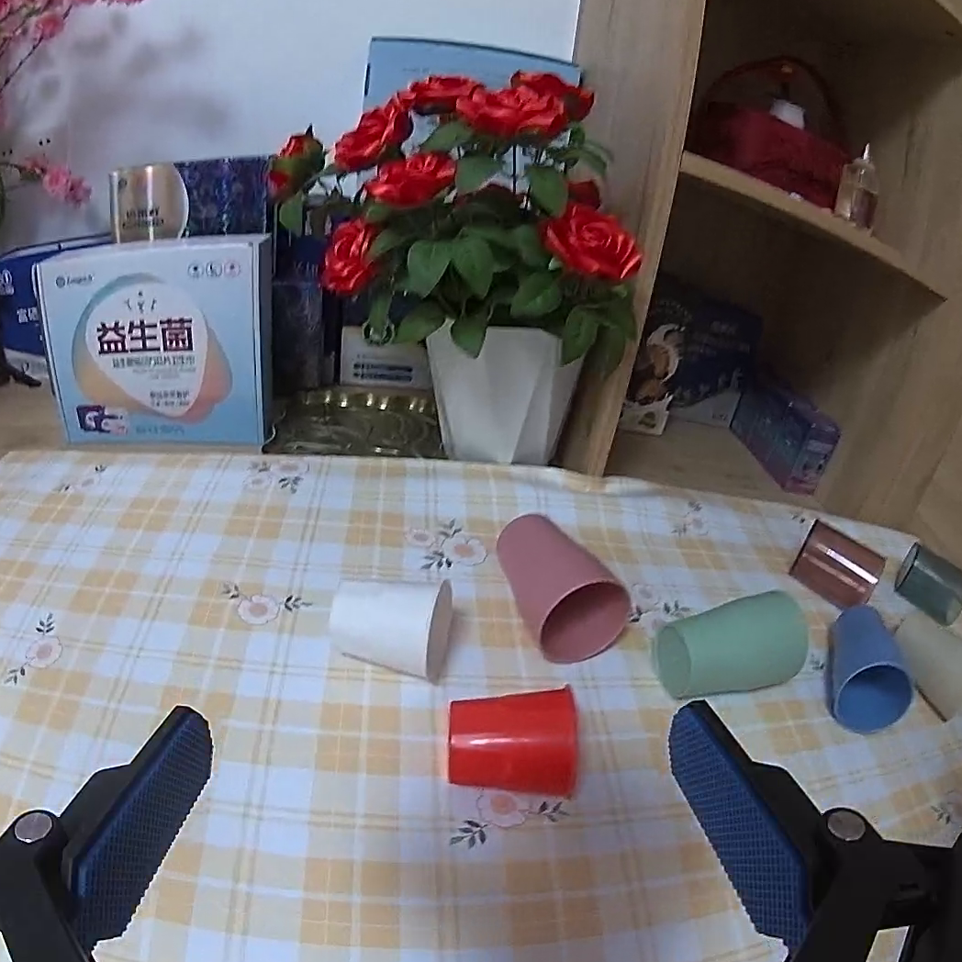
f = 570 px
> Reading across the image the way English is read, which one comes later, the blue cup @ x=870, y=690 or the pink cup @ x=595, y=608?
the blue cup
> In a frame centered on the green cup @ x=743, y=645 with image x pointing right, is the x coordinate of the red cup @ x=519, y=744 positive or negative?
negative
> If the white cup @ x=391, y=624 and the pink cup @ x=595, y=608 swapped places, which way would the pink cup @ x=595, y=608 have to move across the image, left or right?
left
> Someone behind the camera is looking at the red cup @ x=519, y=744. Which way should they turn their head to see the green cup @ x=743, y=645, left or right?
right
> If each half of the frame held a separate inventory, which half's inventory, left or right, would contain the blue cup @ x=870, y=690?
right
